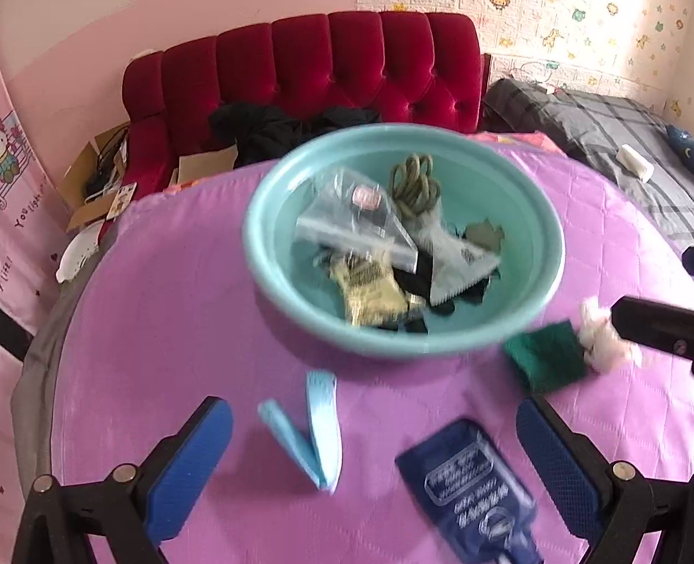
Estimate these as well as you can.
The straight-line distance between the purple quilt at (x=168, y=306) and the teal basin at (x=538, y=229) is 14.8 inches.
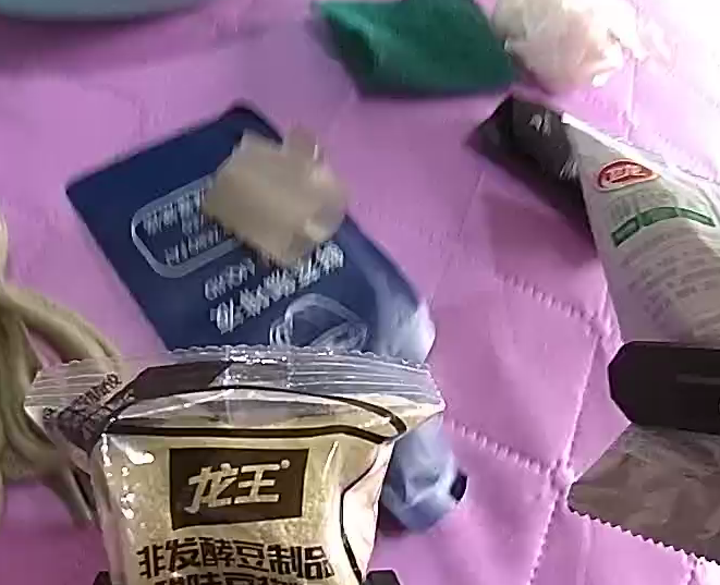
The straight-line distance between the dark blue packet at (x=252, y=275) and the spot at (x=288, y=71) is 4.0 inches.
